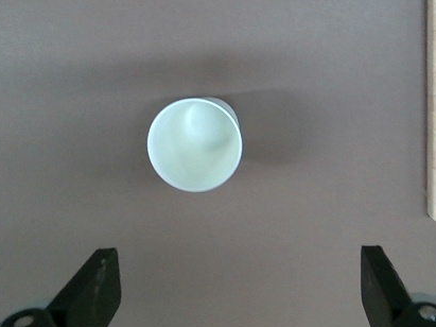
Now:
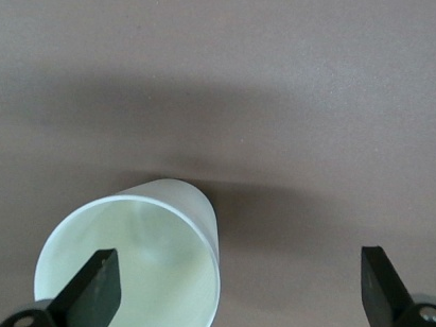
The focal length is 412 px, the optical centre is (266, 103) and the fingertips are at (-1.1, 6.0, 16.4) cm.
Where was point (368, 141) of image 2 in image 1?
[320, 50]
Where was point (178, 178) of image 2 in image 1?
[209, 96]
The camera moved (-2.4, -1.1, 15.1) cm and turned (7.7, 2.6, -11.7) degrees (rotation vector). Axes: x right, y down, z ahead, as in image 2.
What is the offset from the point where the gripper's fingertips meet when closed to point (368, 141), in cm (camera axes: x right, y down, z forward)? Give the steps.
Same point in image 1: (320, 50)
Lens distortion: small
Without the rotation = (320, 50) rotated by (-7.7, -2.6, 11.7) degrees = (305, 115)
Parallax in x = 305 - 368 = -63 px
Pixels from centre = 305 - 266 = 39 px
Depth = (focal length * move right - pixels from centre * move ahead) / parallax = (412 * (-2.4) - 39 * 15.1) / (-63) = (-988.8 - 588.9) / (-63) = -1577.7 / (-63) = 25.0 cm
Right of the camera = (x - centre x) * depth / focal length = (368 - 266) * 25.0 / 412 = 6.2 cm
Down from the camera = (y - centre y) * depth / focal length = (141 - 103) * 25.0 / 412 = 2.3 cm
From the fingertips = (right, down, depth) - fingertips = (6.2, 2.3, 25.0) - (-1.1, 6.0, 16.4) = (7.3, -3.7, 8.6) cm
Between the fingers? no
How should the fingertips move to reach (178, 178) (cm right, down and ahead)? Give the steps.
Same point in image 1: (209, 96)
Lens distortion: small
Without the rotation = (209, 96) rotated by (-7.7, -2.6, 11.7) degrees = (187, 138)
Parallax in y = 138 - 178 = -40 px
Pixels from centre = 138 - 103 = 35 px
Depth = (focal length * move down - pixels from centre * move ahead) / parallax = (412 * (-1.1) - 35 * 15.1) / (-40) = (-453.2 - 528.5) / (-40) = -981.7 / (-40) = 24.5 cm
Right of the camera = (x - centre x) * depth / focal length = (178 - 266) * 24.5 / 412 = -5.2 cm
Down from the camera = (y - centre y) * depth / focal length = (178 - 103) * 24.5 / 412 = 4.5 cm
From the fingertips = (right, down, depth) - fingertips = (-5.2, 4.5, 24.5) - (-1.1, 6.0, 16.4) = (-4.1, -1.5, 8.1) cm
Between the fingers? no
